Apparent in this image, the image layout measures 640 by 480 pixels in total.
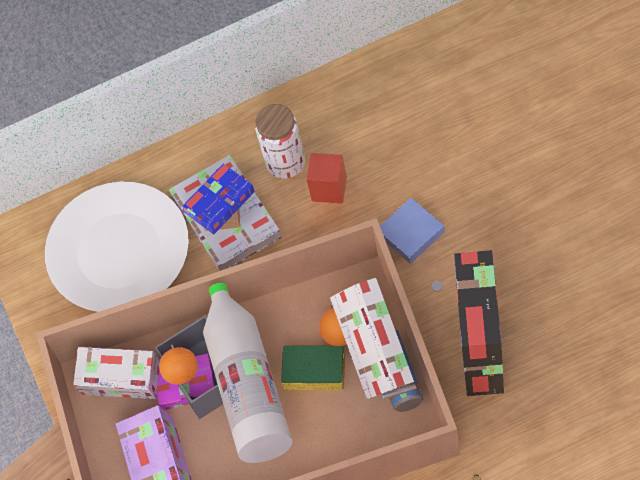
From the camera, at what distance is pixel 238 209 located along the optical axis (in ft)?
10.151

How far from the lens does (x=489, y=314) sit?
2.764 meters

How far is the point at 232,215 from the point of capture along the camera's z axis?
3.074 meters

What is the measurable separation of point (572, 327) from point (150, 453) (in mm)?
734

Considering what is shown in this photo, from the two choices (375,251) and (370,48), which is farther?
(370,48)

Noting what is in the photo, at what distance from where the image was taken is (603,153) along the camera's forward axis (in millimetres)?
3110

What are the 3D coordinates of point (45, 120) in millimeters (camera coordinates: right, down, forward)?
(-469, -204, 3019)

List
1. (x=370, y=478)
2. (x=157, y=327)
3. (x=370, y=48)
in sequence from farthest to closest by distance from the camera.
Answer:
(x=370, y=48) → (x=157, y=327) → (x=370, y=478)

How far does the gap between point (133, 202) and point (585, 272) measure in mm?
809

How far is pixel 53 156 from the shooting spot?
3117 mm

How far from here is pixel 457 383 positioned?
116.02 inches

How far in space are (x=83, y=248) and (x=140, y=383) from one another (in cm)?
34.3

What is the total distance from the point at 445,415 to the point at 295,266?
392 millimetres

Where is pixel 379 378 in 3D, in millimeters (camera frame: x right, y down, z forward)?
(96, 223, 2845)

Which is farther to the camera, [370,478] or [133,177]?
[133,177]

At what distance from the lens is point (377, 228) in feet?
9.705

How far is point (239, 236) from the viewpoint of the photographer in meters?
3.087
